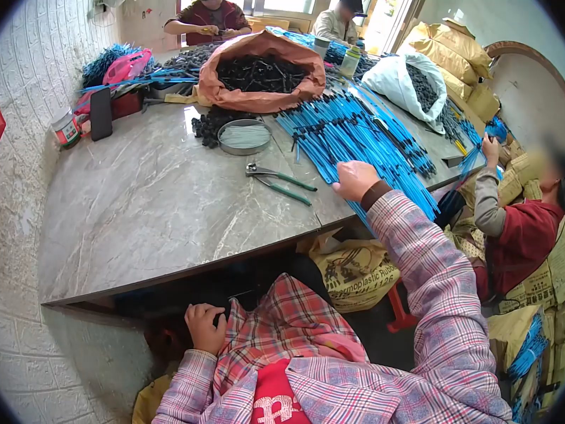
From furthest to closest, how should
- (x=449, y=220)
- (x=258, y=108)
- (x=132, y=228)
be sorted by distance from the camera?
(x=449, y=220), (x=258, y=108), (x=132, y=228)

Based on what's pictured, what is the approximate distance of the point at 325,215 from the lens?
1.494 ft

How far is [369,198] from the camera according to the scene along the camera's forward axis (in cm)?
34.3

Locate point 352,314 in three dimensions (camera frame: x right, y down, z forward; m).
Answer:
(0.404, 0.587, 1.096)

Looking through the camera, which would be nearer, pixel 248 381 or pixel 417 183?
pixel 248 381

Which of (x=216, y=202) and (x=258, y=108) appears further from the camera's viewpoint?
(x=258, y=108)

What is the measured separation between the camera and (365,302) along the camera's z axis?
32.96 inches

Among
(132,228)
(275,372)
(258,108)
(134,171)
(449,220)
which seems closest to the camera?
(275,372)

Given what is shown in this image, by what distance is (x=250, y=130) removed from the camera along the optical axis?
529 millimetres

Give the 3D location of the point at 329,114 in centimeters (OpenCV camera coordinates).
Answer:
(13.5, -27.8, 56.6)

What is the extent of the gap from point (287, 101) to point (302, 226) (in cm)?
38.5

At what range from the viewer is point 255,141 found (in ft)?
1.650

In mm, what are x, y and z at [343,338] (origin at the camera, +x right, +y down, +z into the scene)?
(136, 279, 408)

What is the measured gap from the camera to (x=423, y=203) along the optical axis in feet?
1.607

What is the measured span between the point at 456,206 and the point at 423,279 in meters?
0.950

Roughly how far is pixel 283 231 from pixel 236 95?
15.32 inches

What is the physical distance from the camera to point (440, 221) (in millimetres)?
868

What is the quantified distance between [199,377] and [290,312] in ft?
0.894

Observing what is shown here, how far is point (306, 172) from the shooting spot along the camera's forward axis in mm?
508

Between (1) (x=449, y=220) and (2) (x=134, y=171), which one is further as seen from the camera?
(1) (x=449, y=220)

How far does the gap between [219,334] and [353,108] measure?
0.707 metres

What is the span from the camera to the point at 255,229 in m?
0.410

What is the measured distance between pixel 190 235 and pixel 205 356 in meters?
0.255
